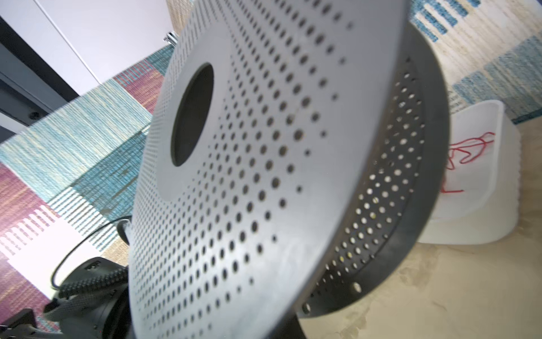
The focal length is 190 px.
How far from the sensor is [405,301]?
285mm

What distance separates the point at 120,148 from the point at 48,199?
23.1cm

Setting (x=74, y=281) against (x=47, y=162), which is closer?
(x=74, y=281)

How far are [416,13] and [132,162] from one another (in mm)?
840

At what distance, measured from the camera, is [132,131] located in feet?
2.26

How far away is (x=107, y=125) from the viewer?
26.47 inches

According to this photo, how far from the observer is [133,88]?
733mm

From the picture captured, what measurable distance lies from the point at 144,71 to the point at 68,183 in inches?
18.06

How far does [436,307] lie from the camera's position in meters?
0.25

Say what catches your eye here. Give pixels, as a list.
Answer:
- thin red cord (469, 147)

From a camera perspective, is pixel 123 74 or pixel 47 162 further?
pixel 123 74

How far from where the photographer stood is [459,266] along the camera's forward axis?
25.8 centimetres

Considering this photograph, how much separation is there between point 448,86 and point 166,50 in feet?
3.16

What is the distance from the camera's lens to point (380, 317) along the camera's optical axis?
0.981 feet

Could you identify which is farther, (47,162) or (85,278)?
(47,162)

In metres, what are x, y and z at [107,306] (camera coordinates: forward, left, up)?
(0.177, 0.149, -0.121)

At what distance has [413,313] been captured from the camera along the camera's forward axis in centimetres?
26.7

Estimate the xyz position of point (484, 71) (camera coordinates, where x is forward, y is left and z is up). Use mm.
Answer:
(336, -382, 158)
